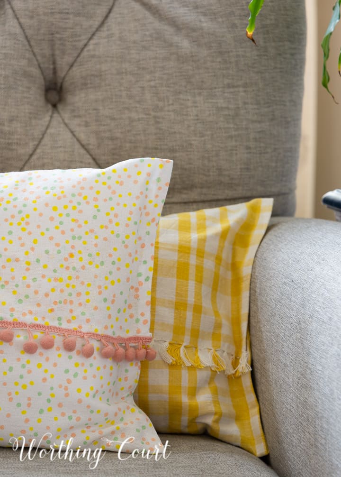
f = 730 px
Depth reading at the yellow plaid pillow seen at 205,325? Round it. Answer in a sentence.
Its depth is about 1.2 m.
